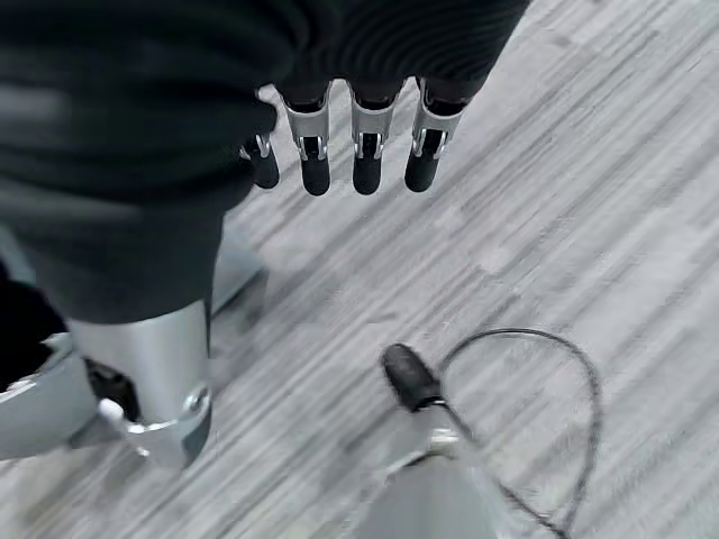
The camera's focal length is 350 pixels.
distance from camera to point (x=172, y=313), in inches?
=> 3.1 inches
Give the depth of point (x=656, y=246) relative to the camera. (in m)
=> 0.548 meters
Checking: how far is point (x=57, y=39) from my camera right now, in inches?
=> 1.3 inches
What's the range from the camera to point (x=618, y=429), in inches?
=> 19.3 inches
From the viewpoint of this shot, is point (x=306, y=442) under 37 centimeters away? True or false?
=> false
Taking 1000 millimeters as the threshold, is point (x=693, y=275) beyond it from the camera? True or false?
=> false
